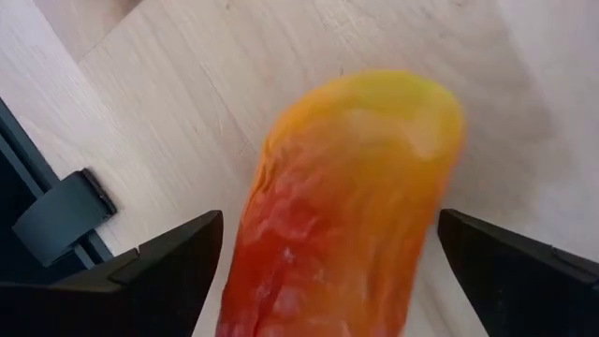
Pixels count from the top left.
If I'm the end effector, what's the offset to the large red-orange oblong fruit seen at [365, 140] from my fingertips, in mm? Digits only. Count right and up and forward as positive.
Answer: (4, 37, -28)
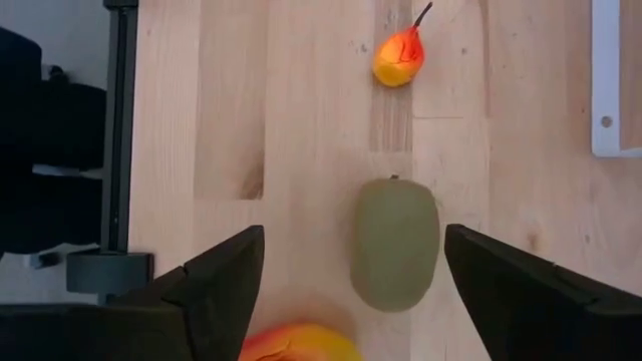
If I'm the end effector, what's the offset to the large red-orange oblong fruit seen at [304, 341] from my fingertips, in mm? Digits only. Use signs: + is right and up and forward.
Answer: (-20, -83, 35)
